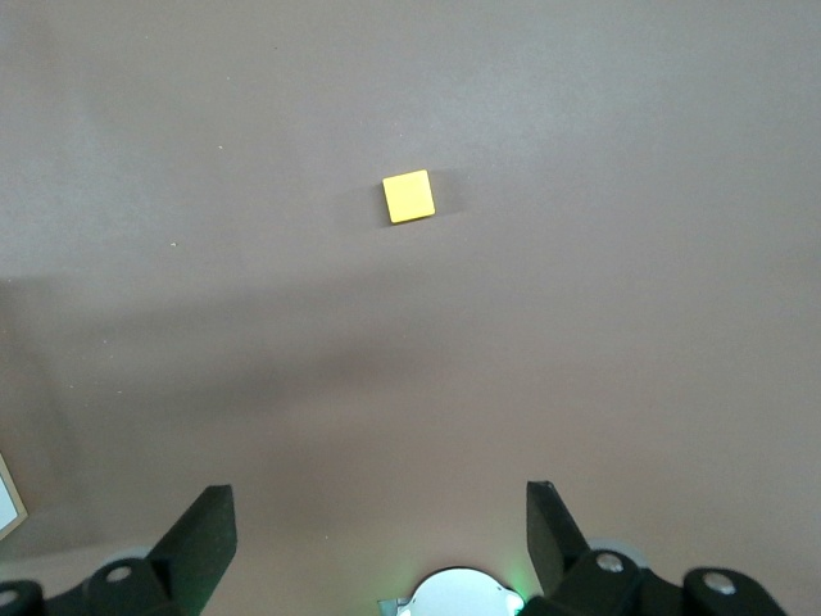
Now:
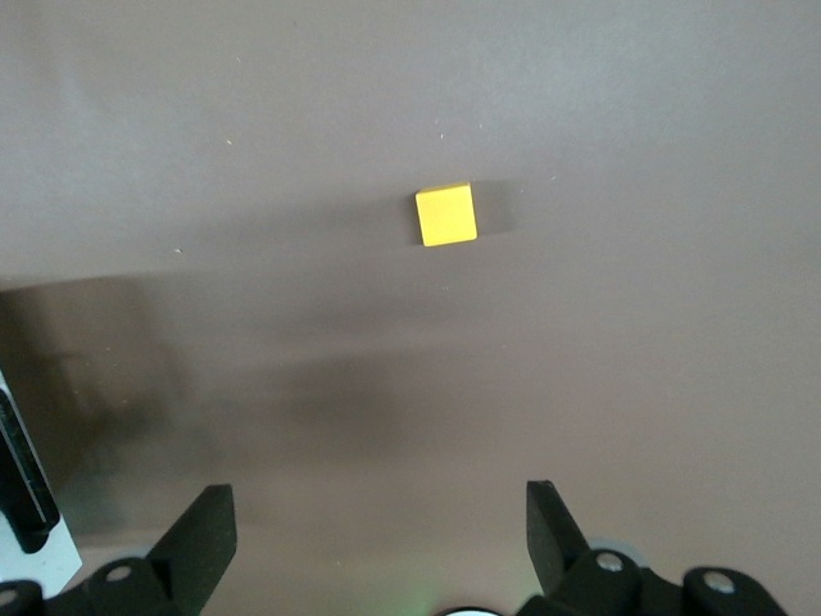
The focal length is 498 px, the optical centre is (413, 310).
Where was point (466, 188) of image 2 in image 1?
[423, 172]
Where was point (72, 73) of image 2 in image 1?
[81, 93]
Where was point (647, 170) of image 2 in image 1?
[565, 155]
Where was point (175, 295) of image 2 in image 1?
[169, 286]
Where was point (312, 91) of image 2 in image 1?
[292, 102]
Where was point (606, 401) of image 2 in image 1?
[553, 353]
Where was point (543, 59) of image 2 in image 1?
[477, 72]
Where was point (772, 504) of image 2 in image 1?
[699, 435]
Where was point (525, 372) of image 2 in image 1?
[483, 333]
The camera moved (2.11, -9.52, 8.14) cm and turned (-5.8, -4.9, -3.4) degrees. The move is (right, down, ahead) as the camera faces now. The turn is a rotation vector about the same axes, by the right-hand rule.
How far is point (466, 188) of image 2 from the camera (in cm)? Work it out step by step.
Same point in image 1: (423, 172)
Lens distortion: small
With the camera's turn undone = (423, 172) rotated by (5.8, 4.9, 3.4) degrees = (477, 117)
Parallax in y = 117 - 188 = -71 px
Pixels from centre = 117 - 310 = -193 px
Depth = (focal length * move down - pixels from centre * move ahead) / parallax = (498 * (-9.52) - (-193) * 8.14) / (-71) = (-4740.96 - (-1571.02)) / (-71) = -3169.94 / (-71) = 44.6 cm
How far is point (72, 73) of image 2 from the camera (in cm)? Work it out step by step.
Same point in image 1: (81, 93)
Lens distortion: small
With the camera's turn undone = (81, 93) rotated by (5.8, 4.9, 3.4) degrees = (139, 25)
Parallax in x = 139 - 72 = 67 px
Pixels from centre = 139 - 413 = -274 px
Depth = (focal length * move right - pixels from centre * move ahead) / parallax = (498 * 2.11 - (-274) * 8.14) / 67 = (1050.78 - (-2230.36)) / 67 = 3281.14 / 67 = 49.0 cm
